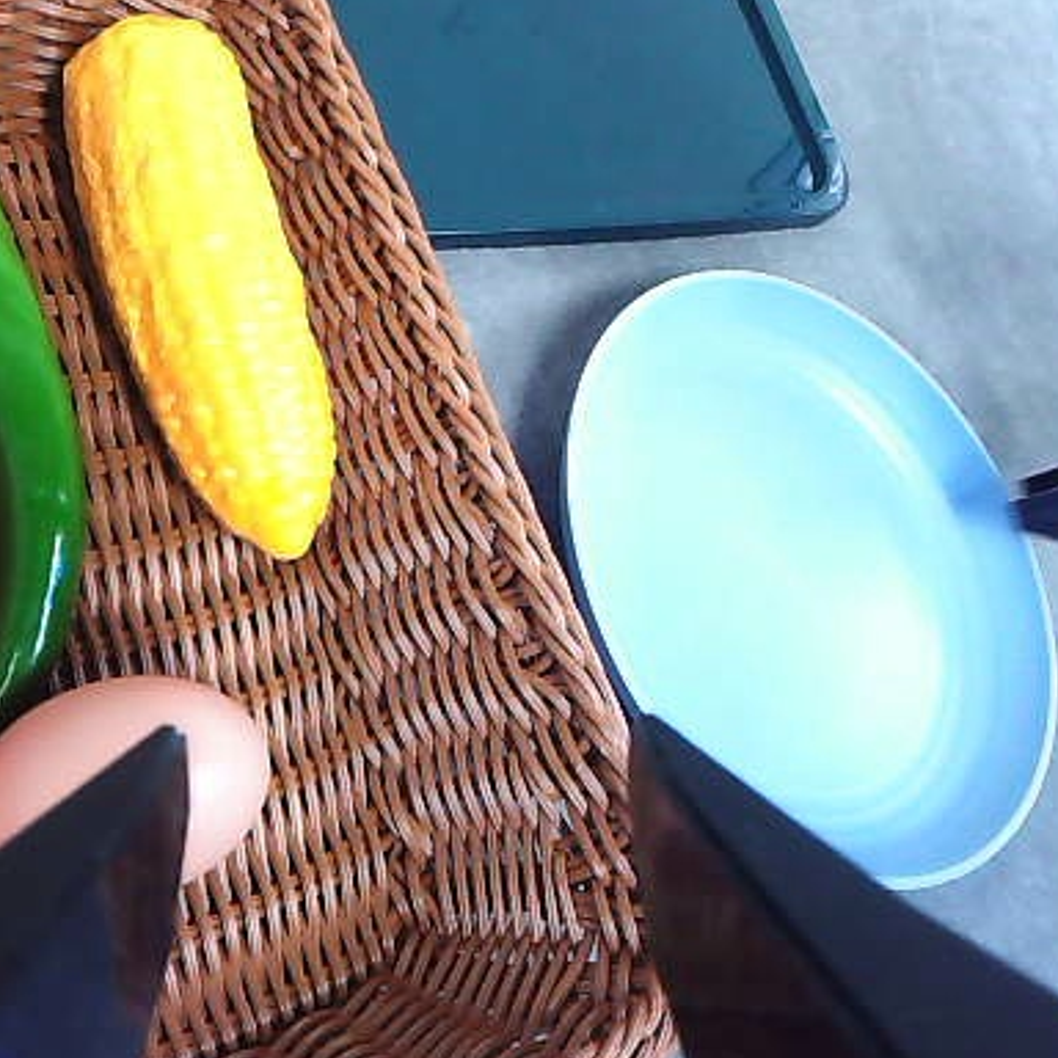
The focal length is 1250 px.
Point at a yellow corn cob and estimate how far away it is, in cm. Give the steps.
Location: (199, 263)
Endpoints: (124, 19), (286, 558)
Apparent size = √((286 − 124)² + (558 − 19)²) = 563 px
Physical size ≈ 13.6 cm
Distance from the camera = focal length × physical size / apparent size = 1250 × 13.6 / 563 = 30.2 cm
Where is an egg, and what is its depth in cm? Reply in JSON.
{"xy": [70, 737], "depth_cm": 24.2}
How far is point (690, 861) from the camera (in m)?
0.102
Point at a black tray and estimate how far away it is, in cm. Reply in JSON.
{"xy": [566, 28], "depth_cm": 47.2}
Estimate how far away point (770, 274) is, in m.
0.484
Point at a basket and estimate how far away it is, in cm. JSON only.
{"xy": [420, 938], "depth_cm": 29.8}
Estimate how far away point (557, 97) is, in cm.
45.5
